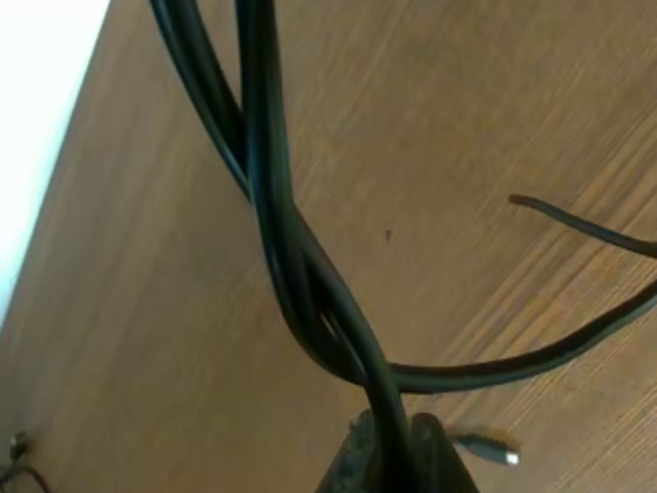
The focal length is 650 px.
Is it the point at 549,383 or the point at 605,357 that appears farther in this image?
the point at 549,383

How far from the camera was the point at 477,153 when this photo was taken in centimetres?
36.7

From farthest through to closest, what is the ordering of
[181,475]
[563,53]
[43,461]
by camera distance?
[43,461], [181,475], [563,53]

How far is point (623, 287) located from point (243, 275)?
10.87 inches

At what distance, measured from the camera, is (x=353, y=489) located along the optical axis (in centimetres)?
7.0

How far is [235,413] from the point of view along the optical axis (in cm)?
53.4

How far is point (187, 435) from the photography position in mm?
575

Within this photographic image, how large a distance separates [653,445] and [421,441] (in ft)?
1.04

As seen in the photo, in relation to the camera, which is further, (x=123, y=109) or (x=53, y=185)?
(x=53, y=185)

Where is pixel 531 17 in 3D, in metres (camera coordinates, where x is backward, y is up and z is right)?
(-0.333, 0.124, 0.110)

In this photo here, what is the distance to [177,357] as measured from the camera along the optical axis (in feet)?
1.85

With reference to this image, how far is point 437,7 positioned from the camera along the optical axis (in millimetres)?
365

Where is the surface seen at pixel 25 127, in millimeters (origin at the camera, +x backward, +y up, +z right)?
(-578, 102, -255)

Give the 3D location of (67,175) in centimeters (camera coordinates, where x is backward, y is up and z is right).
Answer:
(-61.3, 6.5, -23.3)

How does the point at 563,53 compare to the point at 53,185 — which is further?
the point at 53,185

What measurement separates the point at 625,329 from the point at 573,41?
0.512 feet

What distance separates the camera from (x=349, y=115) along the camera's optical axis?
416 mm

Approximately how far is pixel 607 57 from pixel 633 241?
9.7 cm

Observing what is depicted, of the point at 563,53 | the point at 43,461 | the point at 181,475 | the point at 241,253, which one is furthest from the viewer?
the point at 43,461

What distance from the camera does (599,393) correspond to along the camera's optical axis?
35.1 centimetres

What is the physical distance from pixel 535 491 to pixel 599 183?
0.19m

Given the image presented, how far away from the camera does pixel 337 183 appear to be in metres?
0.43

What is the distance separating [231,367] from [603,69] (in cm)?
35.3
